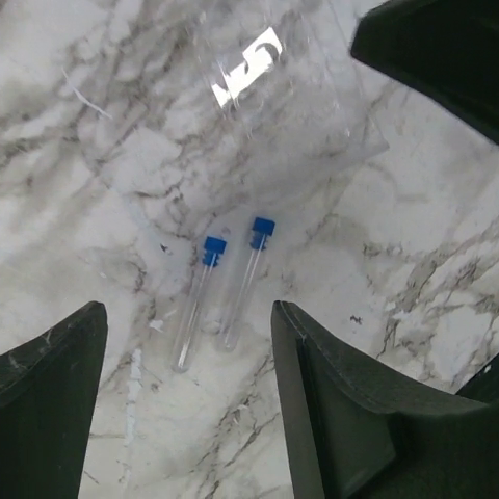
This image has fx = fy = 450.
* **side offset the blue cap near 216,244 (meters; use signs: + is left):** -0.010
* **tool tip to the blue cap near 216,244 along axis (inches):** 3.8
